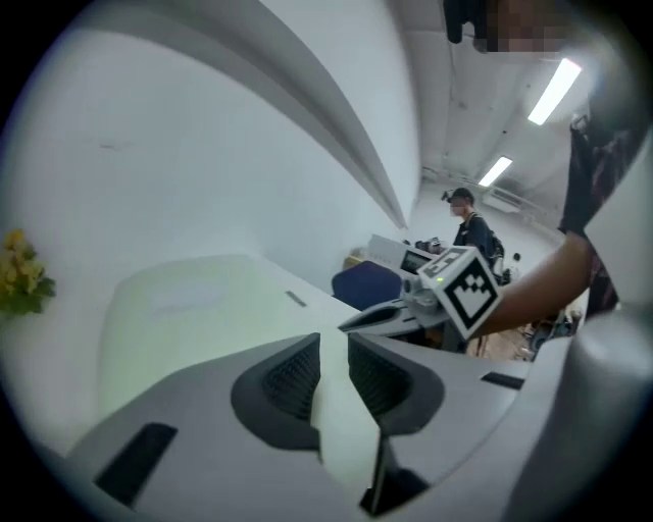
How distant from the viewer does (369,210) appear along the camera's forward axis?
146.8cm

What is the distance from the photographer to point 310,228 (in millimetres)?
826

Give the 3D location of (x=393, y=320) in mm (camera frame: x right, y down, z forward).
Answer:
(72, 68, 160)

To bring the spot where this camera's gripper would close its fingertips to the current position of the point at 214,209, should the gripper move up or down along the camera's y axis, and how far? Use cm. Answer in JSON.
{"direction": "up", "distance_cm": 21.1}

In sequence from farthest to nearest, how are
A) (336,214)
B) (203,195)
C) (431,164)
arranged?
1. (431,164)
2. (336,214)
3. (203,195)

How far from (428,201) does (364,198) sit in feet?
11.860

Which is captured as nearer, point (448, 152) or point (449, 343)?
point (449, 343)

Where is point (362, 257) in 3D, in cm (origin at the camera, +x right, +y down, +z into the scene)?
(33.5, -3.3, 155.0)

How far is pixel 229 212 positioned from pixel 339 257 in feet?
3.032

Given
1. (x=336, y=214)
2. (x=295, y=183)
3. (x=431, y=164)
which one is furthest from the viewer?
(x=431, y=164)

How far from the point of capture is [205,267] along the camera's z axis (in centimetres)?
35.8

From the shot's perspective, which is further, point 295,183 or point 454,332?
point 295,183

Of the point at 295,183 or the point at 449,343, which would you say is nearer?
the point at 449,343

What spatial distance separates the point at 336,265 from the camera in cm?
125.8

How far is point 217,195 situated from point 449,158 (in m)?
4.023

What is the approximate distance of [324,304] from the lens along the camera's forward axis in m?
0.396

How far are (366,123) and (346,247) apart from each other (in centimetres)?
90.1

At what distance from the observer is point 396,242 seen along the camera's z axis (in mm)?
1196

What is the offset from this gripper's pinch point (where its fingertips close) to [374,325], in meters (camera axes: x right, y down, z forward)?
(0.043, 0.021, 0.054)

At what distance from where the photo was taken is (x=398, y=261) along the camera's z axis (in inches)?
47.00

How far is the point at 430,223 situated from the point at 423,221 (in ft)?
0.578

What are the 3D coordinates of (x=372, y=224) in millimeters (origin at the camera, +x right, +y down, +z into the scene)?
(490, -410, 1695)

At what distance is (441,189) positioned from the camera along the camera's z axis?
3.506 meters

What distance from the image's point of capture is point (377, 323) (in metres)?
0.168

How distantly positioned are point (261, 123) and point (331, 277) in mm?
1082

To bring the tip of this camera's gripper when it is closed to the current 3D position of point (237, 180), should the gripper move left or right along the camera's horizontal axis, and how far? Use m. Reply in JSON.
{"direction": "left", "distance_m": 0.306}

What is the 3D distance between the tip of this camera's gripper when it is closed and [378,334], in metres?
0.063
